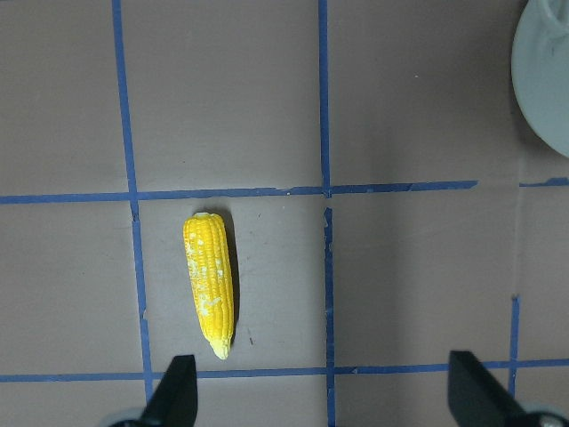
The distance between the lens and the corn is 18.6 inches.
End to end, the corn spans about 7.3 inches.
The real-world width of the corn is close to 1.8 inches.
